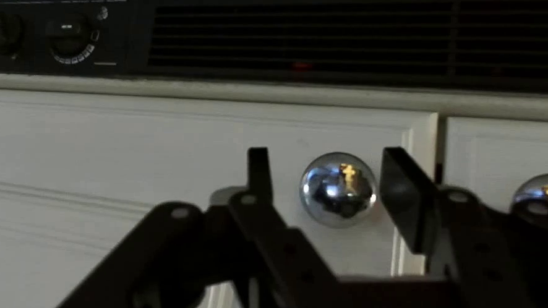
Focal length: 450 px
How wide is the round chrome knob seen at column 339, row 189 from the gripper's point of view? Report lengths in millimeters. 32 millimeters
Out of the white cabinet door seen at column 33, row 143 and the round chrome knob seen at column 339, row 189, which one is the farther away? The white cabinet door
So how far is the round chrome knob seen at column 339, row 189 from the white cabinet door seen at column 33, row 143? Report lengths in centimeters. 18.4 centimeters
